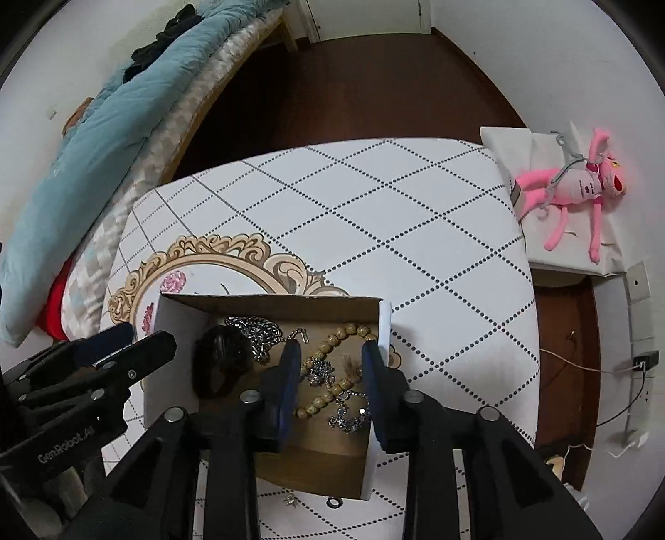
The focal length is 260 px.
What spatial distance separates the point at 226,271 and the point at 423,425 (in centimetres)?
23.8

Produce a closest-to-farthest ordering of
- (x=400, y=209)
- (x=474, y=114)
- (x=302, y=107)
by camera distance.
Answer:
(x=400, y=209), (x=474, y=114), (x=302, y=107)

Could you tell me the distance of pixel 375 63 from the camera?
3.454 ft

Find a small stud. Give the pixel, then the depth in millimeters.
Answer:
[290,501], 168 millimeters

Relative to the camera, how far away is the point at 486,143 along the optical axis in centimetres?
52.7

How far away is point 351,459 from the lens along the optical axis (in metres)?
0.169

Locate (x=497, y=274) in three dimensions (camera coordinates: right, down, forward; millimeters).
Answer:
(147, -7, 192)

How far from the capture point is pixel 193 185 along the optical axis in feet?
1.033

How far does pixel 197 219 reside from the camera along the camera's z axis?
289 millimetres

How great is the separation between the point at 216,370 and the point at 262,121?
1197 millimetres

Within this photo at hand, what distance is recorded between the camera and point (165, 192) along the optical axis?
1.086 ft

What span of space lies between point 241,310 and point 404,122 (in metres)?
0.995

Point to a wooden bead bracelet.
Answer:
(349, 332)

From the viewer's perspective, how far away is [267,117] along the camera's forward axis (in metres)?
1.029

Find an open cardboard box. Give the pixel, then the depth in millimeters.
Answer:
(385, 332), 132 millimeters

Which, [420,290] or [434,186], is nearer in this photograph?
[420,290]

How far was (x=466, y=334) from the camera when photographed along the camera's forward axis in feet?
0.606

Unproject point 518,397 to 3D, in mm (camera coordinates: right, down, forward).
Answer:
(156, 96, 155)

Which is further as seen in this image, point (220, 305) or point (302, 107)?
point (302, 107)

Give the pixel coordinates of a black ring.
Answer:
[333, 504]

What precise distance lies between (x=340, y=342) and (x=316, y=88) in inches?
52.86

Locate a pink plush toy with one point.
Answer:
[582, 187]

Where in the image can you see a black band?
(220, 366)
